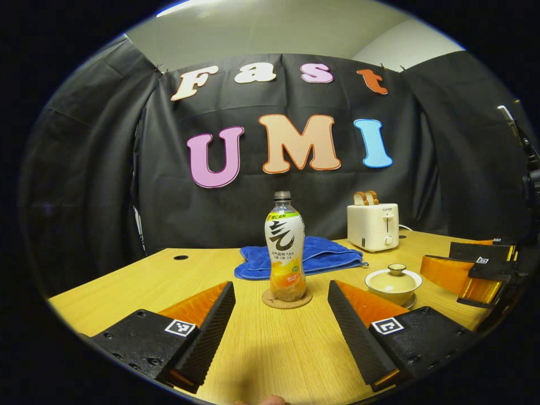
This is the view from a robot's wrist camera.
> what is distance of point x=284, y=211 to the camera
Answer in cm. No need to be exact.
29
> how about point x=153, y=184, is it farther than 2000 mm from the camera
No
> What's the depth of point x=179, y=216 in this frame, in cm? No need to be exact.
89
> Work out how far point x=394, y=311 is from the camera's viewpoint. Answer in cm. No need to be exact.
7
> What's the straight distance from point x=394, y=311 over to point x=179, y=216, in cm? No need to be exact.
100
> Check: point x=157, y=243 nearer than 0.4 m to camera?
No
